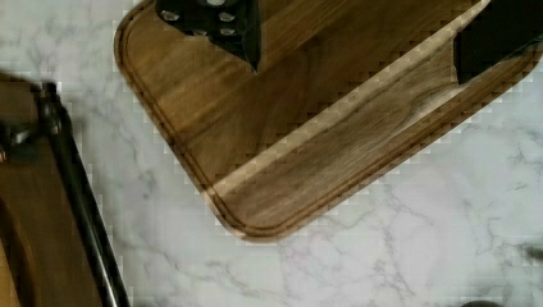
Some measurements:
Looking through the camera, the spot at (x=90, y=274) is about 41.6cm away.
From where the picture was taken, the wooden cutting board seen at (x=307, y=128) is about 41.1cm away.
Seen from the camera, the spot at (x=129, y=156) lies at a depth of 45.2cm.
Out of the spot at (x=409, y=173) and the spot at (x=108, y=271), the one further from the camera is the spot at (x=409, y=173).
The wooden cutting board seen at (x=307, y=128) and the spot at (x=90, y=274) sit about 27.5cm from each other.
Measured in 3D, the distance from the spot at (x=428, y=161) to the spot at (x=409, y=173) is 2.3cm.
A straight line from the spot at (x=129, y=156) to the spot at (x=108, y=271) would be 14.1cm long.
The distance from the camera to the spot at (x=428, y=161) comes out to 40.8cm.
